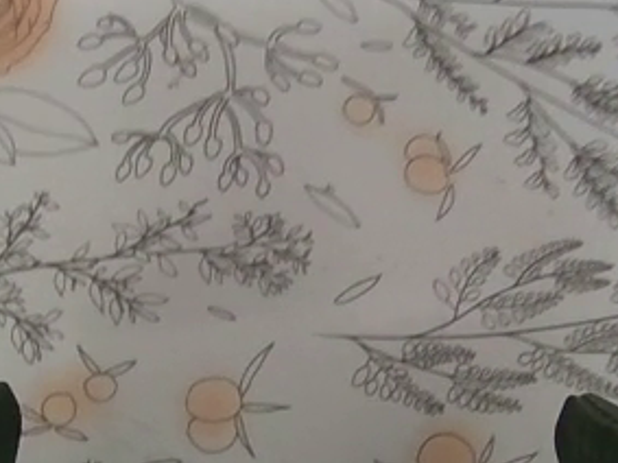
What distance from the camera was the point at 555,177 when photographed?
188 mm

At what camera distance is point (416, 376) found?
0.17 m

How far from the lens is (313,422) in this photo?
168mm

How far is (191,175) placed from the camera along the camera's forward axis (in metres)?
0.18

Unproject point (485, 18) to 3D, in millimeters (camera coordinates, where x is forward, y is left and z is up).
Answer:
(198, -40, 48)

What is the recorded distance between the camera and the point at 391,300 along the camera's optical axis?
6.96 inches

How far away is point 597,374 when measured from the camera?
0.17m

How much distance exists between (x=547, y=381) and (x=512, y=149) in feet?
0.17

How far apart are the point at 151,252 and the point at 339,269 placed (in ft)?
0.13

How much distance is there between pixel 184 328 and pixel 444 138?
6.9cm

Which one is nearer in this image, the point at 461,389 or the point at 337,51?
the point at 461,389

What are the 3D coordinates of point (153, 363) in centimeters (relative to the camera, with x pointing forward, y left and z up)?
(17.0, 3.1, -2.6)

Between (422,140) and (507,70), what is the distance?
2.6 centimetres

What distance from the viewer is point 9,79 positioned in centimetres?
18.6

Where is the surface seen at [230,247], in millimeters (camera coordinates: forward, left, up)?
(178, 16, -4)

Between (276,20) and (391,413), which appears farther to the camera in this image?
(276,20)

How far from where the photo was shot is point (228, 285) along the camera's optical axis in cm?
17.5

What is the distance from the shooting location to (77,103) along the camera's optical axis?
0.18m

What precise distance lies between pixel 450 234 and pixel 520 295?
0.02 meters

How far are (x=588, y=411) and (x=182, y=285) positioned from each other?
0.272 feet
